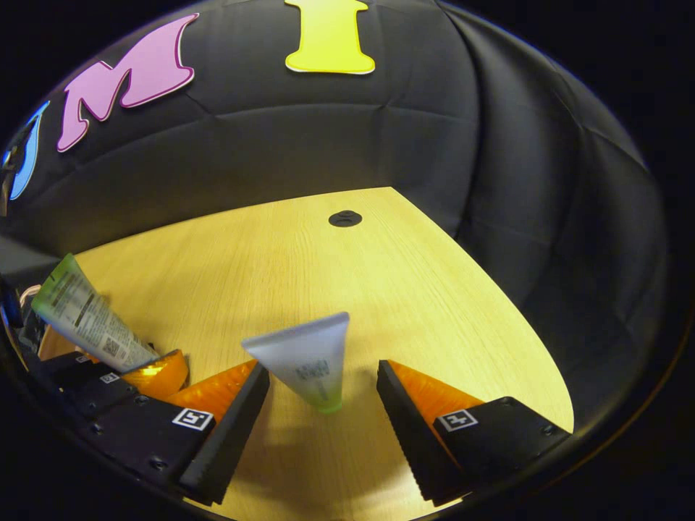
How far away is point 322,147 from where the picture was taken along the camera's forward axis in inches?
15.36

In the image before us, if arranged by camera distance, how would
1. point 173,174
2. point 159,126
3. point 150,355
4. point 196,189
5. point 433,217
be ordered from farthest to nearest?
point 433,217
point 196,189
point 173,174
point 159,126
point 150,355

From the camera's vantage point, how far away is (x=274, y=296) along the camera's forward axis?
24.5 centimetres

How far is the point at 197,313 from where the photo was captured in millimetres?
221

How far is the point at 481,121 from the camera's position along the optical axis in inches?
15.86

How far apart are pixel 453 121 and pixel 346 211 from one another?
36.8 cm

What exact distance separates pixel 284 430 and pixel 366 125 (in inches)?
20.20

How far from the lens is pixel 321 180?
447 mm

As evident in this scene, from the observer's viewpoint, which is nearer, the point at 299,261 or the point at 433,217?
the point at 299,261

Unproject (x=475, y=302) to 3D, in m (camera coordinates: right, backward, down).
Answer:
(0.143, -0.225, 0.051)

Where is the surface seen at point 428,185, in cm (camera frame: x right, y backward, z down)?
(19.8, -50.9, -20.3)

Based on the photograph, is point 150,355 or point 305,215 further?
point 305,215

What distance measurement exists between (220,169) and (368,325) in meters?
0.396

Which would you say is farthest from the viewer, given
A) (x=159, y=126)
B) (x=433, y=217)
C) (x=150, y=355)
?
(x=433, y=217)

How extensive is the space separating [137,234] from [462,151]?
2.725 feet

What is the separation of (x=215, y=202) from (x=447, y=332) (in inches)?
18.67

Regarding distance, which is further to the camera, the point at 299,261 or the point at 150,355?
the point at 299,261

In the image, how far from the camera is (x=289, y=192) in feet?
1.465

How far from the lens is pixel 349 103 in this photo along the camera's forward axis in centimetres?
33.4

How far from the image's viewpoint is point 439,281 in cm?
25.5

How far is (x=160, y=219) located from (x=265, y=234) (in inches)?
11.47

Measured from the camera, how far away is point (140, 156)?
25.8 cm

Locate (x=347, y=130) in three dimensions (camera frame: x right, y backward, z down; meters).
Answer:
(0.009, -0.377, -0.279)
